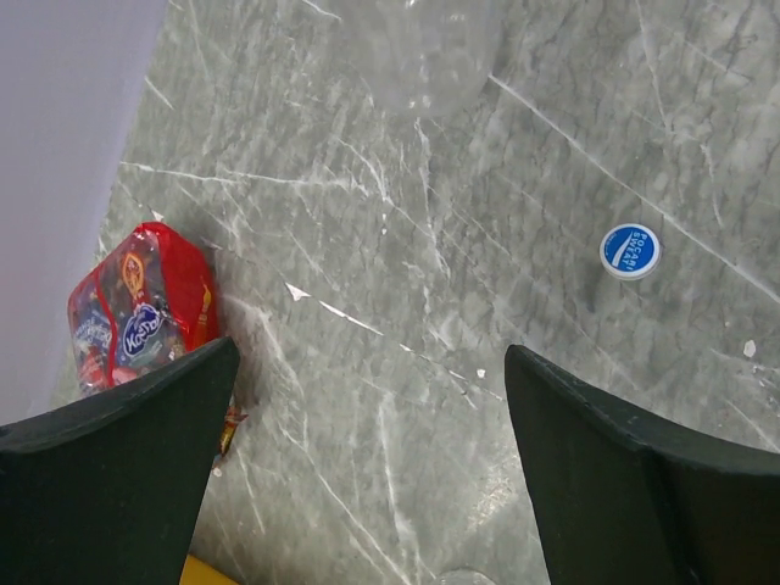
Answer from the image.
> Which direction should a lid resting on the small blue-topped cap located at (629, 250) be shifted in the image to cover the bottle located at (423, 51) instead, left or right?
left
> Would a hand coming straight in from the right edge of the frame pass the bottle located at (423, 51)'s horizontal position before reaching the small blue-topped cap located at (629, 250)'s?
no
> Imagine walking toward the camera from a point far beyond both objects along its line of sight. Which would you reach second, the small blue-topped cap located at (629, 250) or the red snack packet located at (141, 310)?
the small blue-topped cap
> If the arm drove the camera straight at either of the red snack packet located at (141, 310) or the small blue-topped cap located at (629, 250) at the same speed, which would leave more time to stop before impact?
the red snack packet
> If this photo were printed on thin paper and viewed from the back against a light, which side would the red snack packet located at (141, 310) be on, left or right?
right
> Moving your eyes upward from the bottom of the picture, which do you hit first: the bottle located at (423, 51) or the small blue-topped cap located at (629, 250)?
the small blue-topped cap
